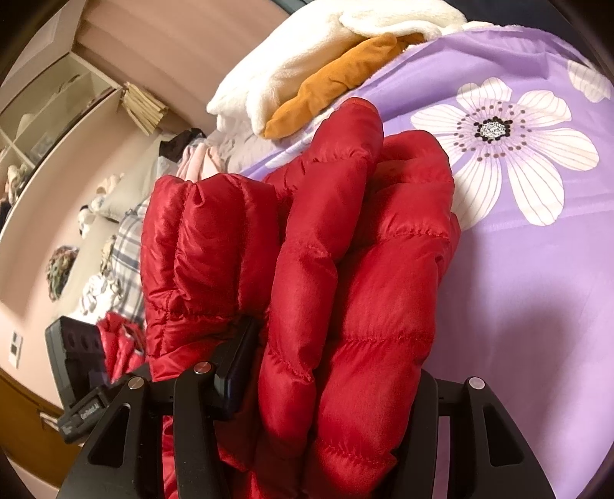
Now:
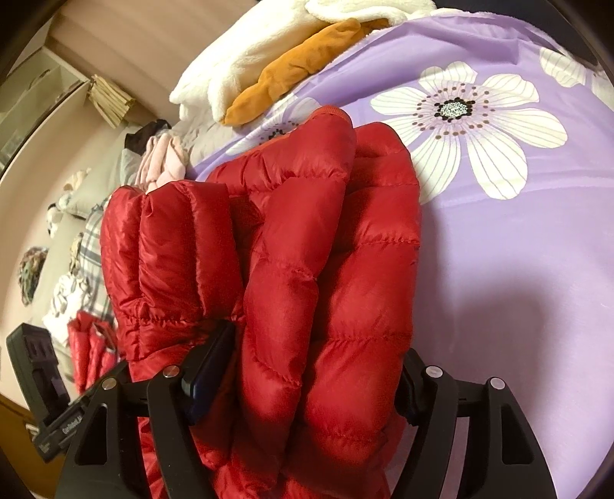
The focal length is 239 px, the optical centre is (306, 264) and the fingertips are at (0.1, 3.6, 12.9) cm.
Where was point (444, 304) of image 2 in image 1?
[484, 330]
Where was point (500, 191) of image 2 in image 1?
[539, 217]
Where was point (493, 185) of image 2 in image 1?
[533, 211]
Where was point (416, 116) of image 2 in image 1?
[457, 135]
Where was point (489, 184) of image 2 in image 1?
[529, 209]
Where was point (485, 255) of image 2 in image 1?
[523, 281]
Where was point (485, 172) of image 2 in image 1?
[525, 197]
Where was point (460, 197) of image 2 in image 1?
[502, 222]
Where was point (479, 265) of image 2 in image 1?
[518, 291]
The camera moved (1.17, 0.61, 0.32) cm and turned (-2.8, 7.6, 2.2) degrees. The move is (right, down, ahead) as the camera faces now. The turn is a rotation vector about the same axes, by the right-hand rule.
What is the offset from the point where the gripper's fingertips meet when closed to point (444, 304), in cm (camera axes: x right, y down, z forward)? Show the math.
In image 1: (484, 330)
Lens distortion: too large to triangulate
Estimated depth ≈ 11.8 cm
Right of the camera ≈ 7.9 cm
Down from the camera ≈ 2.3 cm
Offset = (right, down, depth) − fingertips = (7.9, 2.3, 11.8) − (0.1, 3.6, 12.9) = (7.8, -1.3, -1.1) cm
Between the fingers? no
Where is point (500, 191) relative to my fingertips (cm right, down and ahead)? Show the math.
In image 1: (539, 217)
Lens distortion: too large to triangulate
Estimated depth ≈ 11.5 cm
Right of the camera ≈ 13.1 cm
Down from the camera ≈ -4.9 cm
Offset = (right, down, depth) − fingertips = (13.1, -4.9, 11.5) − (0.1, 3.6, 12.9) = (13.0, -8.5, -1.4) cm
Between the fingers? no
